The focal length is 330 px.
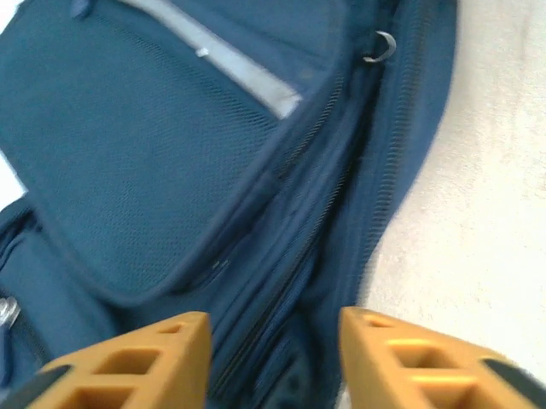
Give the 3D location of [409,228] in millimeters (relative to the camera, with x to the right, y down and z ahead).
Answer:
(67, 13, 158)

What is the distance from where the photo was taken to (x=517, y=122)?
15.5 cm

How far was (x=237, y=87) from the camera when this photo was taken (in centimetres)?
14.5

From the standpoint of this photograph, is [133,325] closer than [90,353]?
No

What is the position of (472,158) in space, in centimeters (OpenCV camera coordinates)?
(9.7, -2.1, 15.7)

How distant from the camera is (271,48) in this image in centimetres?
14.3

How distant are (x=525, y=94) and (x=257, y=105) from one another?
0.129 metres

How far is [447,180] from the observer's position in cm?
15.8

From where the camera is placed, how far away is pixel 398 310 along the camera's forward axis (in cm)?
14.9

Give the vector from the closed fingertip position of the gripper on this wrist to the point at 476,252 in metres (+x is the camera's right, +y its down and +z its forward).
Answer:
(0.090, -0.012, 0.050)

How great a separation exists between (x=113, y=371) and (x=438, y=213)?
0.475ft

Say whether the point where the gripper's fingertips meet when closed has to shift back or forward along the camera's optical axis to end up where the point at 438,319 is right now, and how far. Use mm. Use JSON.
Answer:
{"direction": "forward", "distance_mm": 47}

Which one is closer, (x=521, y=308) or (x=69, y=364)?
(x=69, y=364)

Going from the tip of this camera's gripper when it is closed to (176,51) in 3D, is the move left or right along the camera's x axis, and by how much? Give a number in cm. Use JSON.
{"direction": "left", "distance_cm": 4.8}

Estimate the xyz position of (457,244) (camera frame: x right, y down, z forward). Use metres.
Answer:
(0.084, 0.019, 0.148)

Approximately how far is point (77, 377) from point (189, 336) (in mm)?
22

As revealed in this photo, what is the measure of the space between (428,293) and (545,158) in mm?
79

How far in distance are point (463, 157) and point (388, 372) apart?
0.437 feet

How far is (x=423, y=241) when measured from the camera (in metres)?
0.154

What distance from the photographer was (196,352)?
0.078 m

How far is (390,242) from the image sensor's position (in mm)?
160

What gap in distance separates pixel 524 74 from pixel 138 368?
0.664 ft

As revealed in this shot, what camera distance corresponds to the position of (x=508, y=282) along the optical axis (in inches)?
5.35

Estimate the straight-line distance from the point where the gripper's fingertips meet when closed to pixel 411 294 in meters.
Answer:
0.084

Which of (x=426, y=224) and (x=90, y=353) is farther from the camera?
(x=426, y=224)
